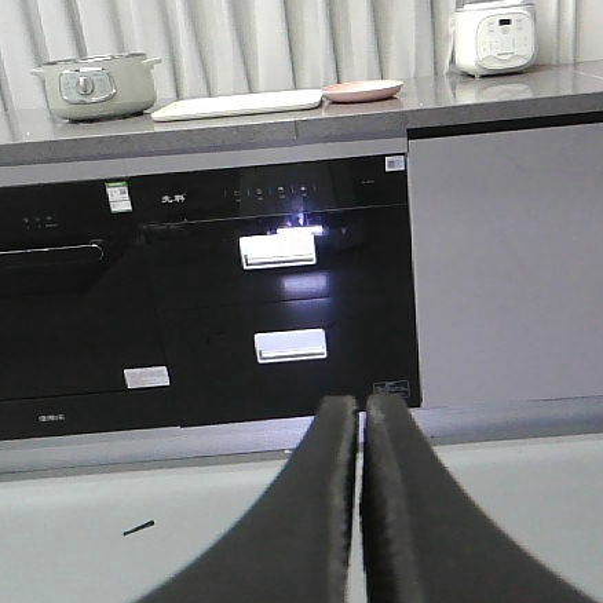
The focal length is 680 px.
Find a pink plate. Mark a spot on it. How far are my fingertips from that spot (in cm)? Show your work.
Where the fingertips would meet: pixel (362, 447), depth ≈ 12.0 cm
Pink plate: pixel (368, 90), depth ≈ 151.5 cm
Forward = object depth - fingertip depth = 151.5 - 12.0 = 139.5 cm
Right of the fingertips ≈ 1.4 cm
Down from the fingertips ≈ -44.4 cm
Straight-line distance = √(forward² + right² + down²) = √(139.5² + 1.4² + (-44.4)²) = 146.4 cm
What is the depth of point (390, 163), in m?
1.434
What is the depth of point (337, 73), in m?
1.981
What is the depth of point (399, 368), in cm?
162.5
